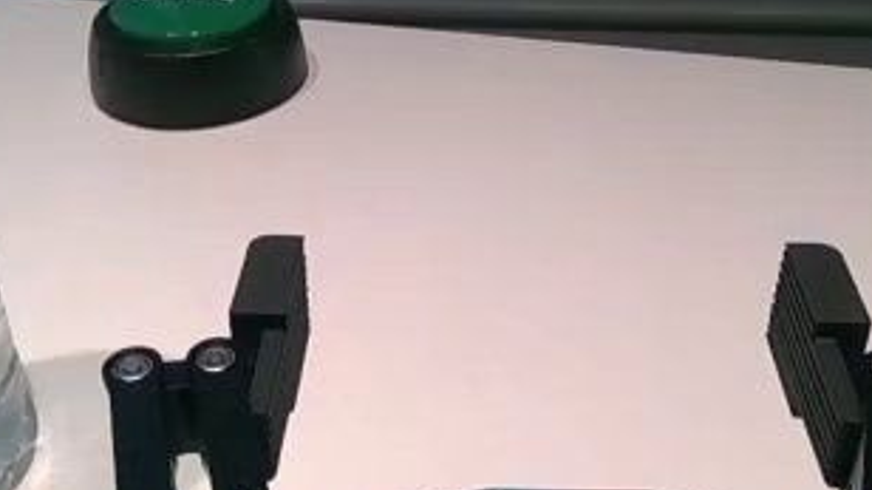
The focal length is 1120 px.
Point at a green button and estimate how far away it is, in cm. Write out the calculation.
Location: (182, 9)
Edge pixels: (109, 12), (264, 12)
Size in the image = 264 - 109 = 155 px
True size ≈ 6.1 cm
Depth = focal length × true size / size in the image = 1120 × 6.1 / 155 = 44.1 cm
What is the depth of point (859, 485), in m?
0.131
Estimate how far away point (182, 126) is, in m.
0.424
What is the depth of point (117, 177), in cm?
39.9
